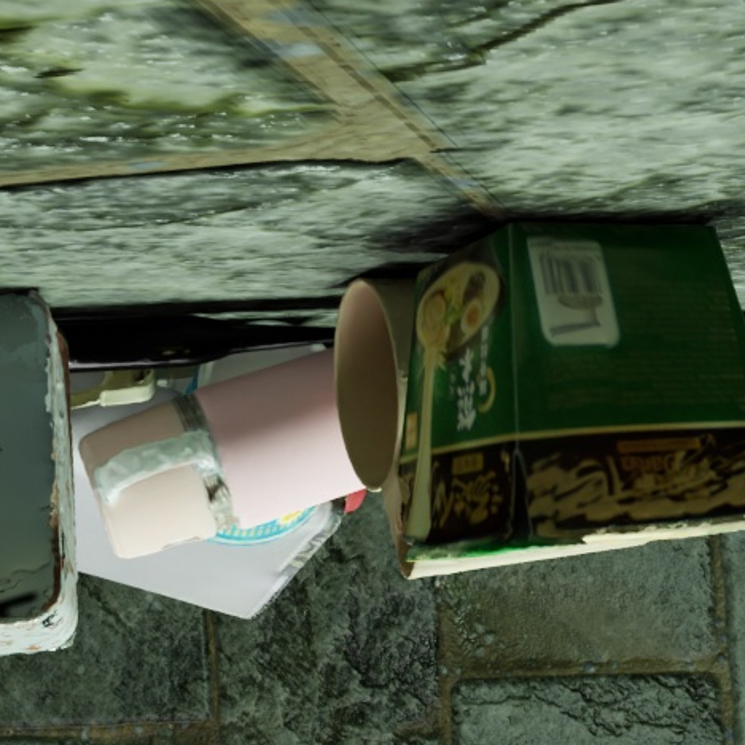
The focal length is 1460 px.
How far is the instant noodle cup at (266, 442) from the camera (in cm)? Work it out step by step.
Endpoints: (254, 372), (294, 512)
Actual size ≈ 10.4 cm
Apparent size = √((294 − 254)² + (512 − 372)²) = 146 px
Distance = focal length × actual size / apparent size = 1460 × 10.4 / 146 = 104.0 cm
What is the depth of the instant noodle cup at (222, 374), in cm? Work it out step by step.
Endpoints: (256, 349), (255, 545)
Actual size ≈ 10.0 cm
Apparent size = √((256 − 255)² + (545 − 349)²) = 196 px
Distance = focal length × actual size / apparent size = 1460 × 10.0 / 196 = 74.5 cm
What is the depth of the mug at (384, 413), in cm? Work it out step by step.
Endpoints: (354, 280), (592, 554)
Actual size ≈ 14.4 cm
Apparent size = √((592 − 354)² + (554 − 280)²) = 363 px
Distance = focal length × actual size / apparent size = 1460 × 14.4 / 363 = 57.9 cm
